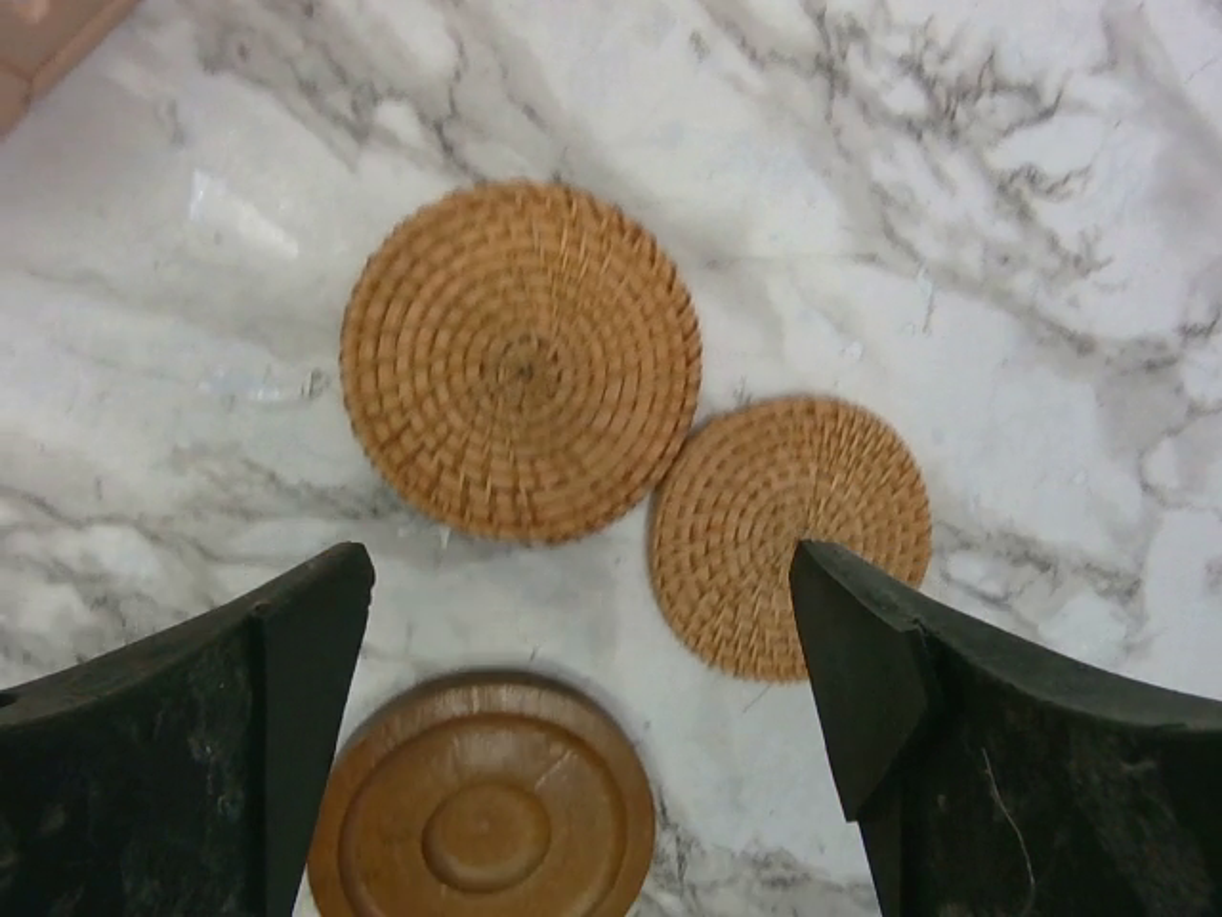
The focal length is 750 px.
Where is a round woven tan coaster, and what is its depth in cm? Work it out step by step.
Location: (520, 348)
Endpoints: (343, 346), (699, 376)
Span in the image = √((699 - 343)² + (376 - 346)²) = 357 px
Actual span ≈ 10.6 cm
Depth = focal length × actual span / span in the image = 750 × 10.6 / 357 = 22.3 cm
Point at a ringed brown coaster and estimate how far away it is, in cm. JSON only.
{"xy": [489, 797], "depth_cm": 24.0}
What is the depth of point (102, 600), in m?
0.215
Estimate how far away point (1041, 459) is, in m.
0.268
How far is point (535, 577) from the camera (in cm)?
23.9
